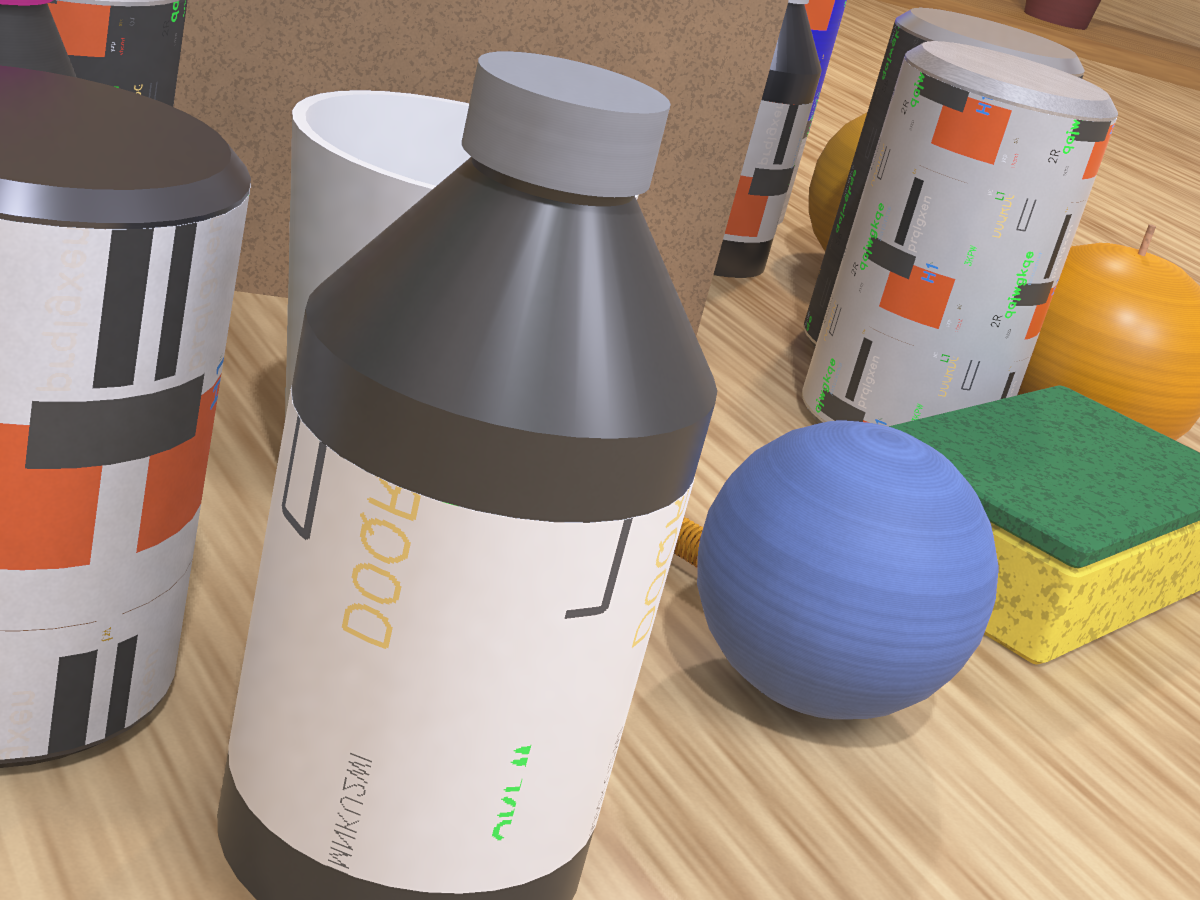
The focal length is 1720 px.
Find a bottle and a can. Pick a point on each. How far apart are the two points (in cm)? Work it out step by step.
Bottle: pixel (471, 517), depth ≈ 25.4 cm
Can: pixel (957, 235), depth ≈ 50.8 cm
Gap across the image ≈ 14.5 cm
Depth gap = 50.8 - 25.4 = 25.4 cm
Distance = √(gap across the image² + depth gap²) = √(14.5² + 25.4²) = 29.2 cm
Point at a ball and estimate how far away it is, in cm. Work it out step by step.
Pixel: (847, 570)
Edges: (741, 464), (953, 676)
Span in pixels = √((953 - 741)² + (676 - 464)²) = 300 px
Real span ≈ 6.4 cm
Depth = focal length · real span / span in pixels = 1720 · 6.4 / 300 = 36.7 cm
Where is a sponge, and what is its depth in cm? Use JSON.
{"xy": [1074, 514], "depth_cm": 44.3}
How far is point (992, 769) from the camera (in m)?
0.389
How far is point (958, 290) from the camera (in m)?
0.514
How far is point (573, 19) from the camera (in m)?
0.530
